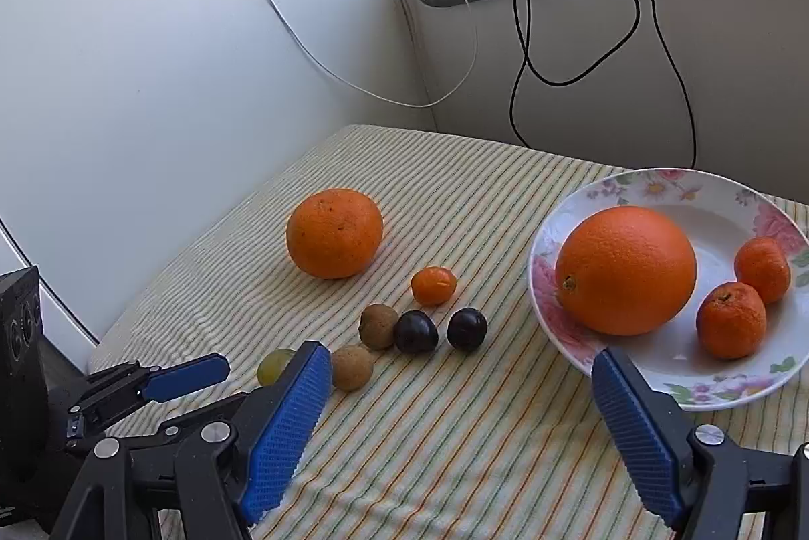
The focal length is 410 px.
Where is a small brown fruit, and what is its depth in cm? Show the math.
Position in the image: (380, 318)
Opposite edges: (373, 349), (382, 305)
Size in pixels = √((382 − 373)² + (349 − 305)²) = 45 px
Actual size ≈ 2.7 cm
Depth = focal length × actual size ÷ size in pixels = 410 × 2.7 ÷ 45 = 24.6 cm
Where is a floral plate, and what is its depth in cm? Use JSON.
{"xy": [714, 209], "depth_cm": 23.9}
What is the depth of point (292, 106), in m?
0.481
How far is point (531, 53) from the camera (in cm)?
50.1
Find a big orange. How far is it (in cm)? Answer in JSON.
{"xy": [624, 267], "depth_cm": 17.0}
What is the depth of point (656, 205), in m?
0.258
